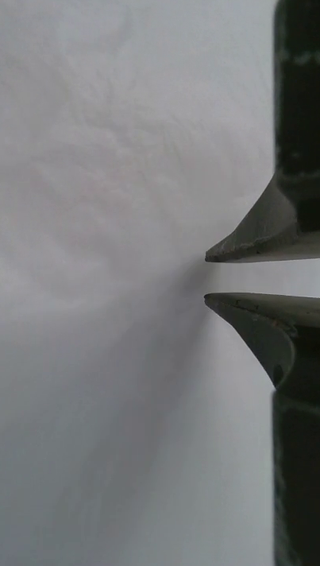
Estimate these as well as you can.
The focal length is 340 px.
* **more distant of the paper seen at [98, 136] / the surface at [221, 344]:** the surface at [221, 344]
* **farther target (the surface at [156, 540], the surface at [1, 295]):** the surface at [156, 540]
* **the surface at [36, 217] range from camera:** 0.113 metres
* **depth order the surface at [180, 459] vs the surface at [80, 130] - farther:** the surface at [180, 459]
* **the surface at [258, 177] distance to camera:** 0.181 metres
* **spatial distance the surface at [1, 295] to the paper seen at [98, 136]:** 0.067 metres
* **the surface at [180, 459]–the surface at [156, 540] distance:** 0.030 metres
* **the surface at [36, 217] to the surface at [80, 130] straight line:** 0.037 metres
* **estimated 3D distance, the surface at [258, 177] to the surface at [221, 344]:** 0.092 metres
